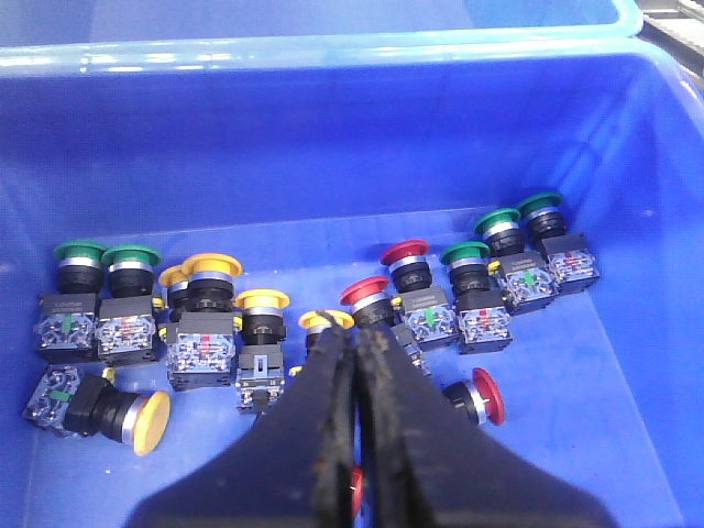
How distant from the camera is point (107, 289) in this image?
37.1 cm

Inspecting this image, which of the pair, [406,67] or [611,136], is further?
[611,136]

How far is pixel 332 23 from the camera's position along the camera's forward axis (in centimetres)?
58.6

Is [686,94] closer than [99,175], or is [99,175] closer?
[686,94]

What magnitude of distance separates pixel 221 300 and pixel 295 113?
12.7 cm

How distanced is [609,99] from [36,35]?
407mm

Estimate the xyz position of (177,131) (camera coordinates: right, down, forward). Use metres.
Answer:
(-0.106, -0.065, 0.327)

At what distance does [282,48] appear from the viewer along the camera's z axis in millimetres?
307

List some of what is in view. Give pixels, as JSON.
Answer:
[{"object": "yellow button", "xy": [327, 320]}]

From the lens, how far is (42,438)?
0.33m

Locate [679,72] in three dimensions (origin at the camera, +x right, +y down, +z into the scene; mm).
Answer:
(194, -100, 324)

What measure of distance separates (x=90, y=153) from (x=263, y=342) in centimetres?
15.8

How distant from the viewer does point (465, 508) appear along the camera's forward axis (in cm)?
5.4

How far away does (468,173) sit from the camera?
0.41m

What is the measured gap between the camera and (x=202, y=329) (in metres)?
0.33

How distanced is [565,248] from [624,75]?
0.13m

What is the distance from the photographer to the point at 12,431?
309 millimetres

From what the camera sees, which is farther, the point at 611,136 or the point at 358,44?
the point at 611,136
